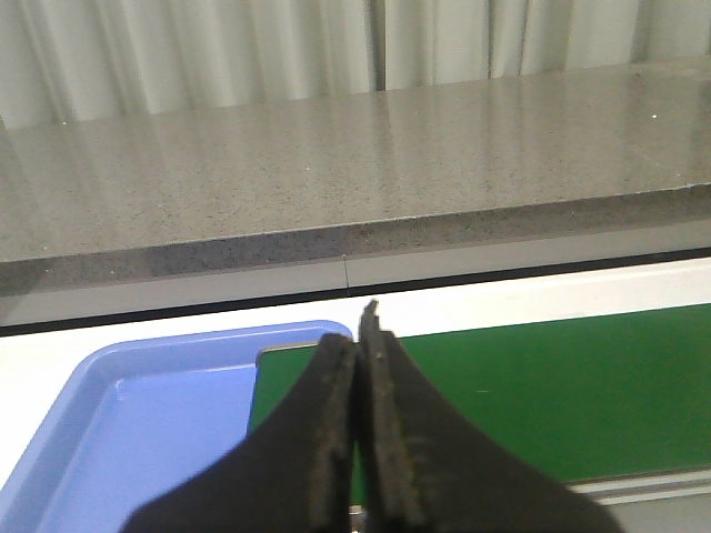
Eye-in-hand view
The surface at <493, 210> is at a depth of 60.0 cm.
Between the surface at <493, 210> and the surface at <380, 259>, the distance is 13.6 cm.
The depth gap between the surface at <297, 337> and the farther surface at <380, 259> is 8.8 cm.
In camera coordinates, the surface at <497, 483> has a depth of 6.2 cm.
